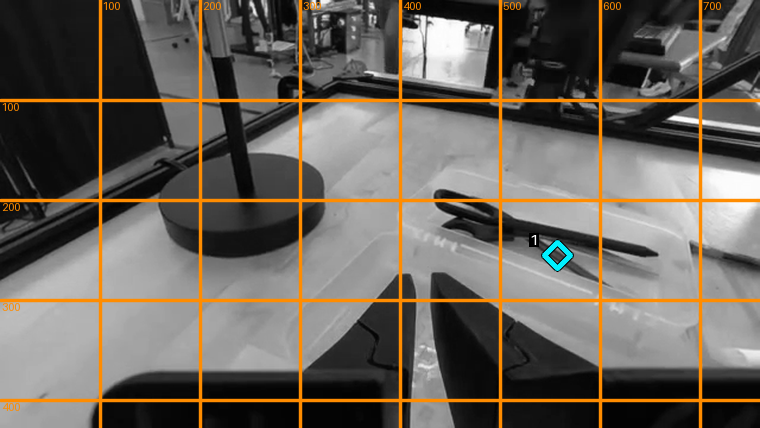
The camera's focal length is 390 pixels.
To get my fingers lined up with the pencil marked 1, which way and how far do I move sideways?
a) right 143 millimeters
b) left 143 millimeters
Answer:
a) right 143 millimeters
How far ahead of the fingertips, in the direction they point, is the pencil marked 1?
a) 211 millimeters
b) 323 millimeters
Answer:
a) 211 millimeters
